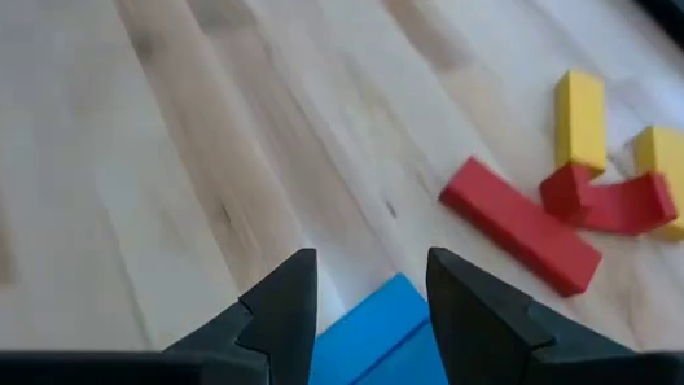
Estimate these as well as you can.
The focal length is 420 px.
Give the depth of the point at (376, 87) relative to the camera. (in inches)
10.9in.
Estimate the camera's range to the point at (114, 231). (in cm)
Close to 20.4cm.
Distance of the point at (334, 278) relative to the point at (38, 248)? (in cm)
Around 14.2cm.
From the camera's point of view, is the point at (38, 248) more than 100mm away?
Yes.
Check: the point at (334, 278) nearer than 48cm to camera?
Yes.
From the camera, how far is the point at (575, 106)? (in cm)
It's roughly 28.0cm from the lens.
